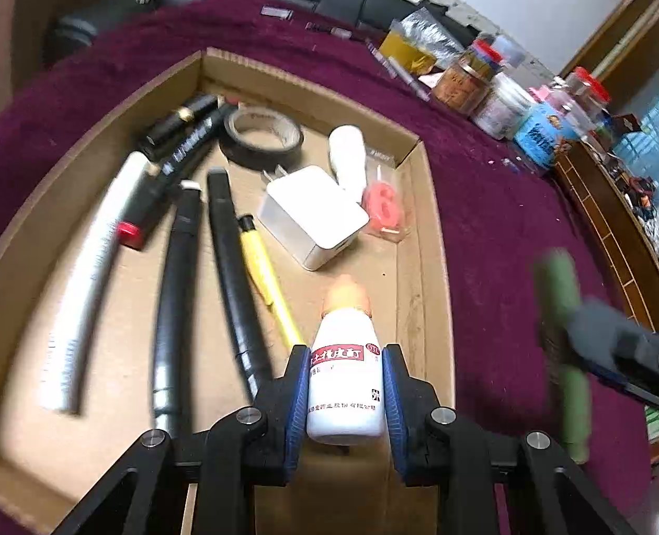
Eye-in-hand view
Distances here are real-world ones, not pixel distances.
Going straight from the point at x=289, y=422 to the point at x=464, y=31 covers 173.3 centimeters.
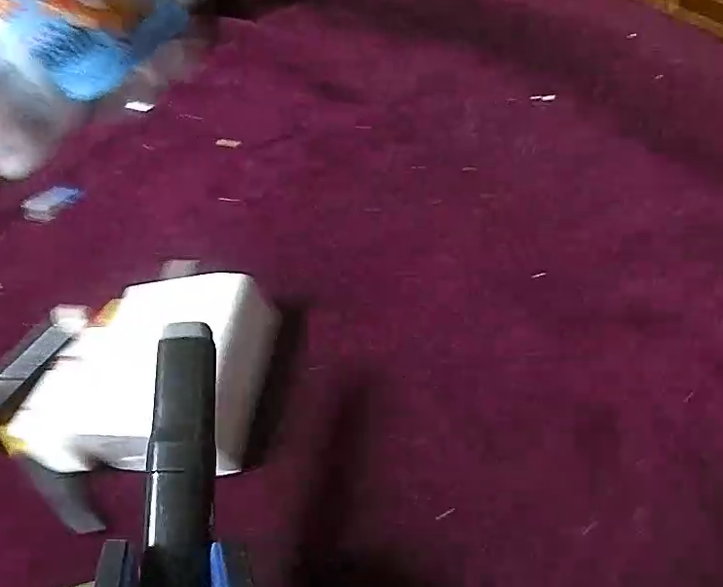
Going straight from the point at x=349, y=101 to the point at x=332, y=527 covers 18.8 centimeters.
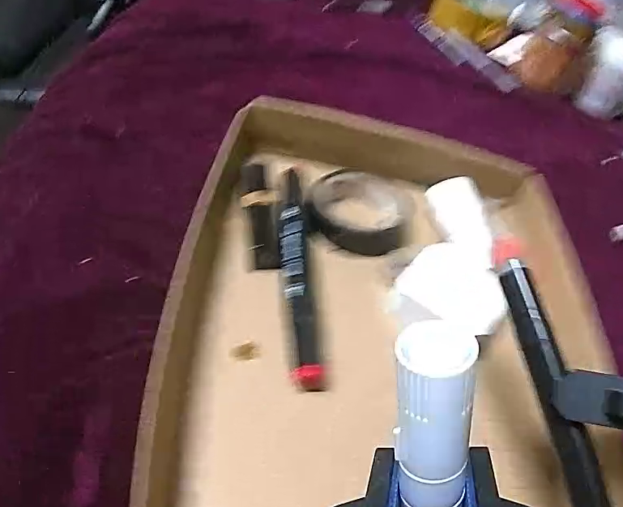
Going straight from the point at x=520, y=128 to the point at x=96, y=434 covers 44.2 centimeters.
